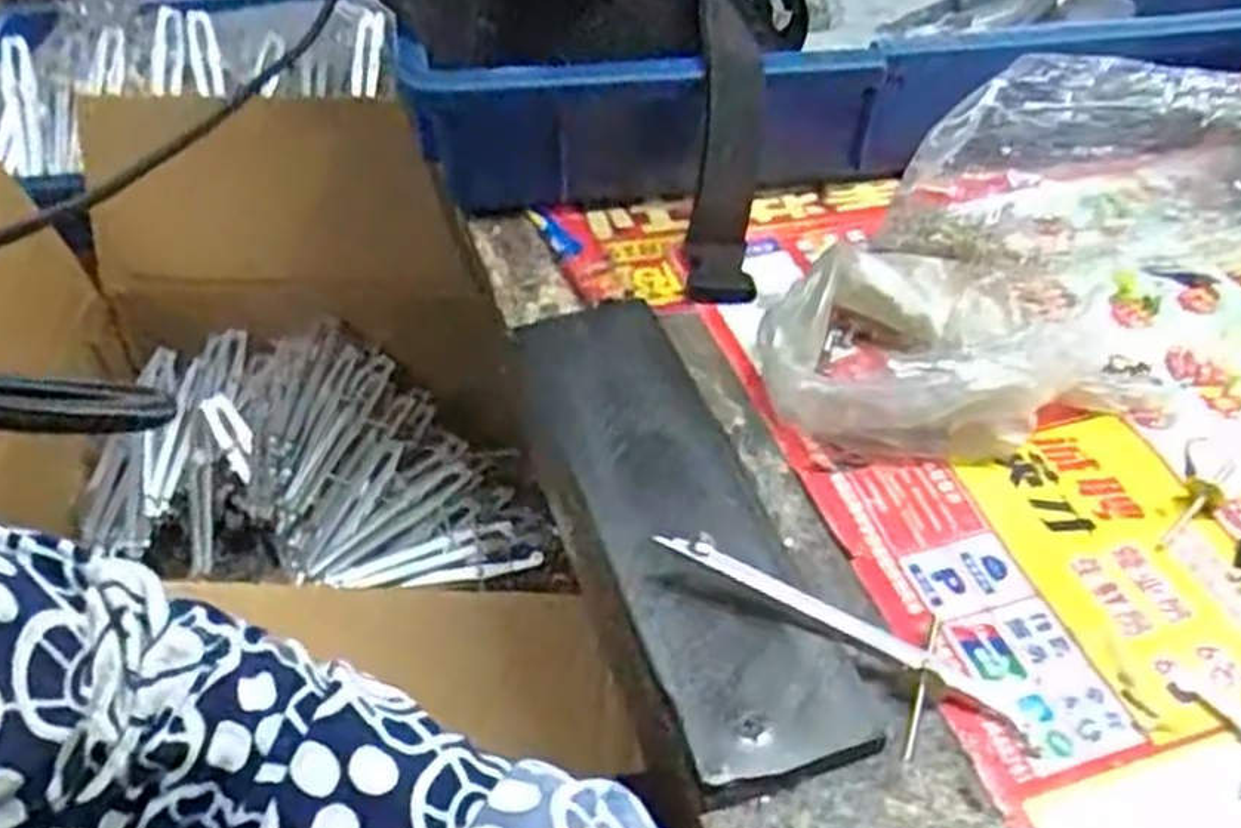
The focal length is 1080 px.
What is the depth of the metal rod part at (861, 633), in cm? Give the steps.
Endpoints: (660, 534), (1015, 712)
True size ≈ 12.4 cm
Apparent size = √((1015 − 660)² + (712 − 534)²) = 397 px
Depth = focal length × true size ÷ apparent size = 1080 × 12.4 ÷ 397 = 33.7 cm
